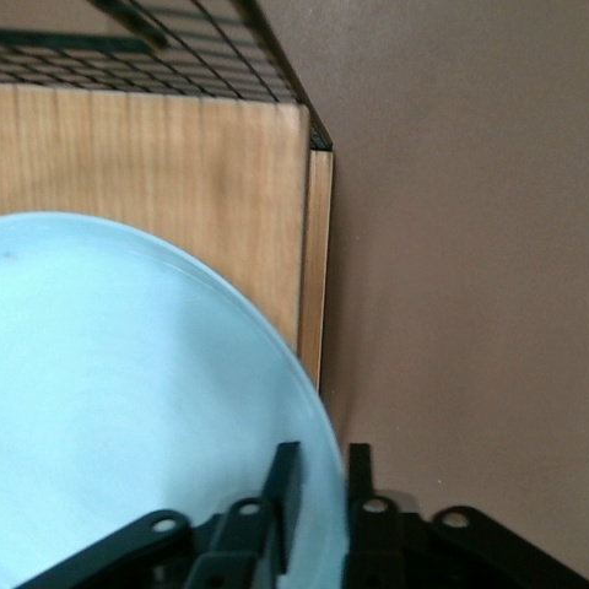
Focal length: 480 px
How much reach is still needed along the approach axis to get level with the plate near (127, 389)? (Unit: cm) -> 0.6 cm.
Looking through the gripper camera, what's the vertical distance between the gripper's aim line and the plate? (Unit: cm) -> 2.6 cm up.
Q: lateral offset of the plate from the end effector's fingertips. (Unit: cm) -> 6.9 cm left.
